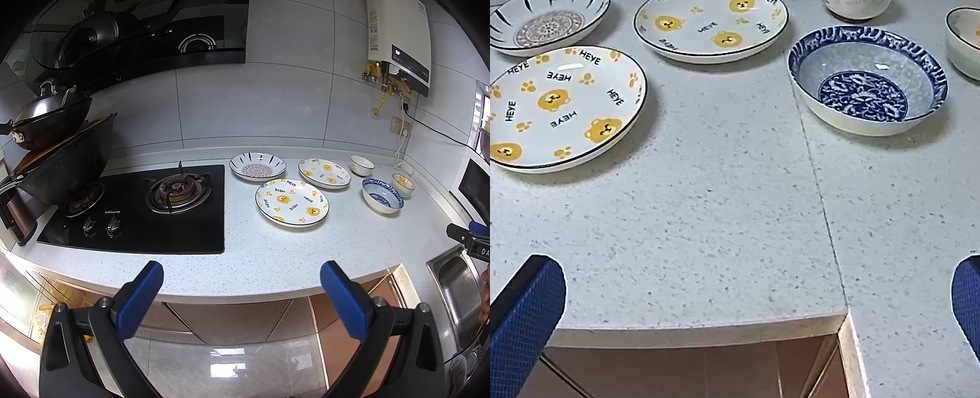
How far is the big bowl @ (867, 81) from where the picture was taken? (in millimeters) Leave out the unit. 541
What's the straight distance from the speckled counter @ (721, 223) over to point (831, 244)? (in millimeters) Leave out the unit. 101
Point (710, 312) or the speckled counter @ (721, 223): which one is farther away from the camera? speckled counter @ (721, 223)
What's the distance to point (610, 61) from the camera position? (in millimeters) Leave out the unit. 555
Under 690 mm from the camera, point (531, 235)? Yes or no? yes
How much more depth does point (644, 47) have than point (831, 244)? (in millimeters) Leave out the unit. 208
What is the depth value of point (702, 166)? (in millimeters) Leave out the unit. 466
